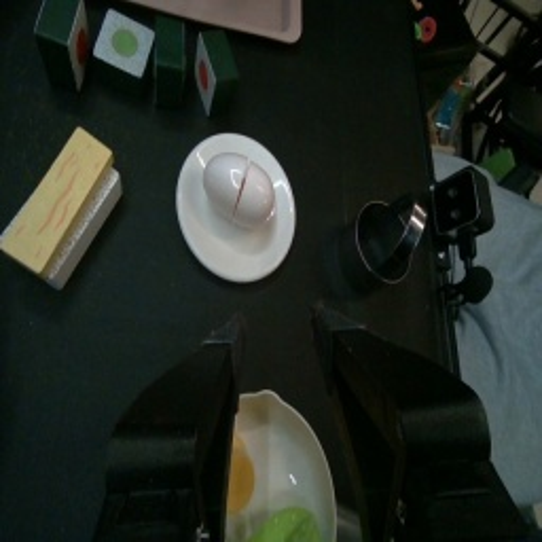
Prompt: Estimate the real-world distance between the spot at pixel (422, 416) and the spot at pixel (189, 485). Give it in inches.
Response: Just about 2.0 in.

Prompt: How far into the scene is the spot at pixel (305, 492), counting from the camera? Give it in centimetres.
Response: It's about 24.1 cm away.

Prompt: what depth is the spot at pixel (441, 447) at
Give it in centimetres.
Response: Maybe 7.1 cm.

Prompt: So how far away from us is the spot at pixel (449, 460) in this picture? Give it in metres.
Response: I'd estimate 0.071 m.

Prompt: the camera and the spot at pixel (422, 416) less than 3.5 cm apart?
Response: No

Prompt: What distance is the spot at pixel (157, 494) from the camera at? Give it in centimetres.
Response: Somewhere near 6.9 cm.

